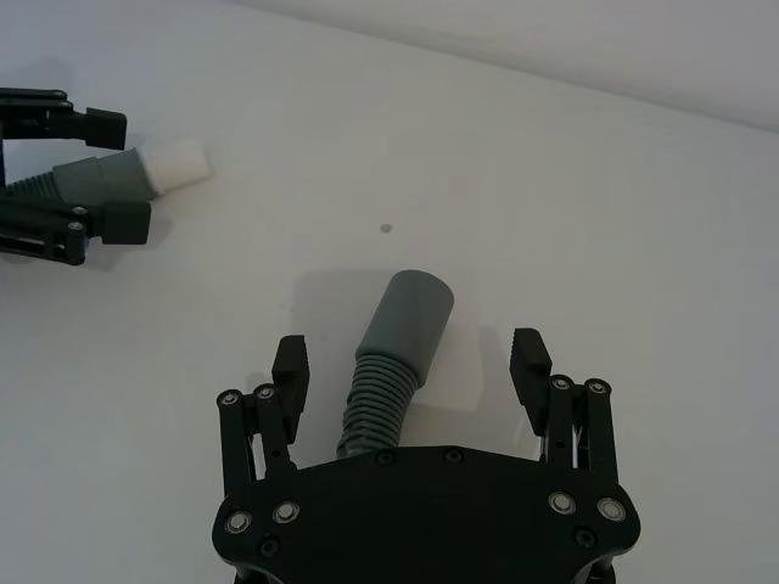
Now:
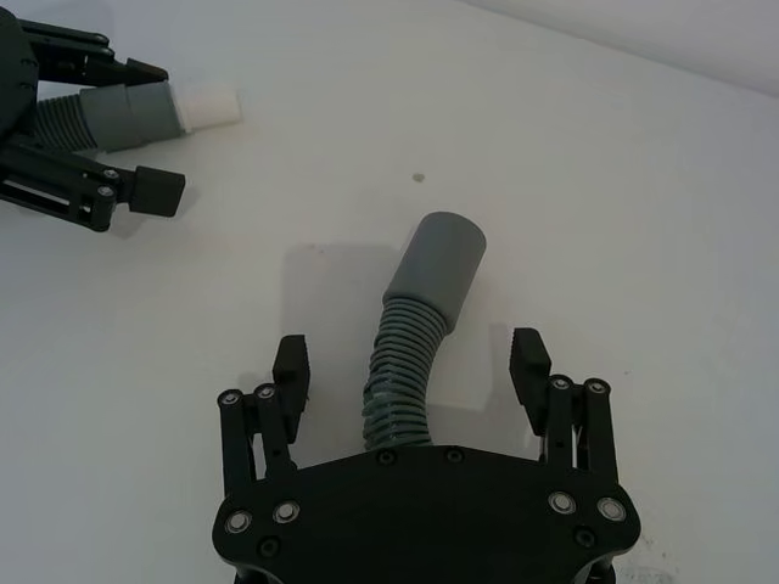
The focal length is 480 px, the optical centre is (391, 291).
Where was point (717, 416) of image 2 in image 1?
[685, 458]
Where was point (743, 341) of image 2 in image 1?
[706, 379]
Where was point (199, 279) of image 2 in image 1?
[170, 350]
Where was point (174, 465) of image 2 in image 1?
[147, 544]
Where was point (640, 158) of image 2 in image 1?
[598, 201]
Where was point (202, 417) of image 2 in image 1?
[175, 492]
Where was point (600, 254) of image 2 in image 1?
[563, 301]
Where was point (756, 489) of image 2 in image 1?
[728, 532]
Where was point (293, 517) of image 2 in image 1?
on the gripper
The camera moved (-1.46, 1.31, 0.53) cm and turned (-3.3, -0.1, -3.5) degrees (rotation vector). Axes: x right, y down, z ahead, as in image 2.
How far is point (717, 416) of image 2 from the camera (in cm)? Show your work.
Match in image 1: (685, 458)
Lens distortion: small
With the camera's turn undone = (685, 458) rotated by (3.3, 0.1, 3.5) degrees = (671, 445)
Shift in x = 671 − 717 = -46 px
Pixels from centre = 671 − 391 = 280 px
Depth = (focal length × move right − pixels from centre × move ahead) ÷ shift = (480 × (-1.46) − 280 × 0.53) ÷ (-46) = (-700.8 − 148.4) ÷ (-46) = -849.2 ÷ (-46) = 18.5 cm
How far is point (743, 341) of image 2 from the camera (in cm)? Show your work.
Match in image 1: (706, 379)
Lens distortion: small
With the camera's turn undone = (706, 379) rotated by (3.3, 0.1, 3.5) degrees = (699, 370)
Shift in x = 699 − 743 = -44 px
Pixels from centre = 699 − 391 = 308 px
Depth = (focal length × move right − pixels from centre × move ahead) ÷ shift = (480 × (-1.46) − 308 × 0.53) ÷ (-44) = (-700.8 − 163.24) ÷ (-44) = -864.04 ÷ (-44) = 19.6 cm
